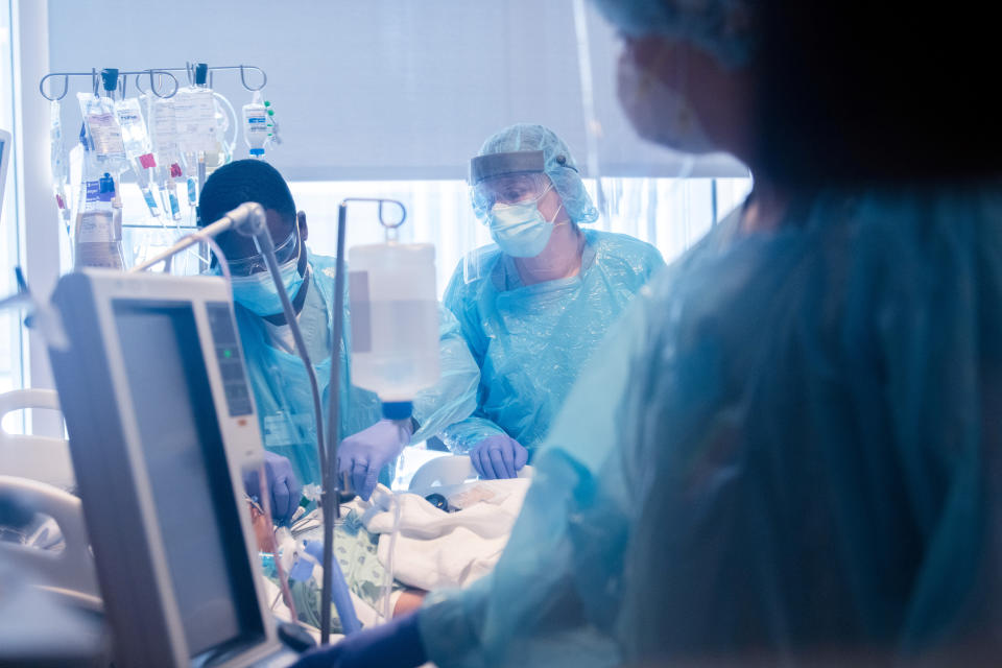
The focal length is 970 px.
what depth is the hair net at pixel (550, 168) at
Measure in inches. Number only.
87.4
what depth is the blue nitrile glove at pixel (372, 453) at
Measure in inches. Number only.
65.2
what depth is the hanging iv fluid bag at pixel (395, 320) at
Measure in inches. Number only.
46.1
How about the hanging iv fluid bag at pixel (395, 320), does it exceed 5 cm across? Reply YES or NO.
YES
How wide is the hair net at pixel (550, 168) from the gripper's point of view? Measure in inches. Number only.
10.0
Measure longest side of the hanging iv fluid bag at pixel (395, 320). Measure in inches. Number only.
8.3
